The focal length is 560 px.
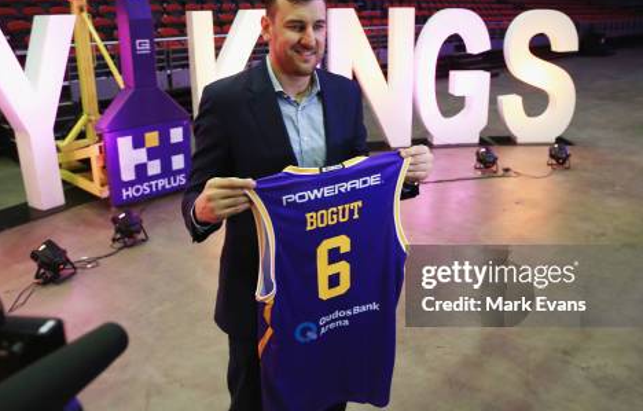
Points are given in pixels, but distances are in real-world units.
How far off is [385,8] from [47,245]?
13.1 meters

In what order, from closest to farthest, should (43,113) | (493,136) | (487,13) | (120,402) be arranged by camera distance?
1. (120,402)
2. (43,113)
3. (493,136)
4. (487,13)

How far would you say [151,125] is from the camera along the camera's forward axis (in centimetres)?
561

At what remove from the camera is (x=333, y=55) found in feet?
21.9

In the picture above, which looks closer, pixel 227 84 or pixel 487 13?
pixel 227 84

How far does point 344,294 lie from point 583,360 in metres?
1.93

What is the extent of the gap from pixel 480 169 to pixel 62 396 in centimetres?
623

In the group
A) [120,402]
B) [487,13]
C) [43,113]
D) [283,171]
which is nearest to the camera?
[283,171]

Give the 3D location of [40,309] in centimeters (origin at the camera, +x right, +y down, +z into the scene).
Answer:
(-182, 67, 368)

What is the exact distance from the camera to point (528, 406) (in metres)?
2.74

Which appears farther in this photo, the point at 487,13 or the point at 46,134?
the point at 487,13

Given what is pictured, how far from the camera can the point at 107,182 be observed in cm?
572

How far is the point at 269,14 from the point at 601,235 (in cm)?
412

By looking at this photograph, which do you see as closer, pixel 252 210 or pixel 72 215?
pixel 252 210

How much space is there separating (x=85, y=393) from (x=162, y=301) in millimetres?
961

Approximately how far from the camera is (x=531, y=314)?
3593 millimetres

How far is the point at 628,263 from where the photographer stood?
424 cm

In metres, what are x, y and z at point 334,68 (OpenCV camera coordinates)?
(0.16, -1.64, 6.71)

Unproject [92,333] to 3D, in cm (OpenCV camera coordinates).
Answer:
(-36, 20, 89)

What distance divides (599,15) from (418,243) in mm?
20816

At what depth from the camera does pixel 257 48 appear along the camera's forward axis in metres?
11.3

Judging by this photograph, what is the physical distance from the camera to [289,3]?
1570mm

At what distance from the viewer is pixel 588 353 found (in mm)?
3167
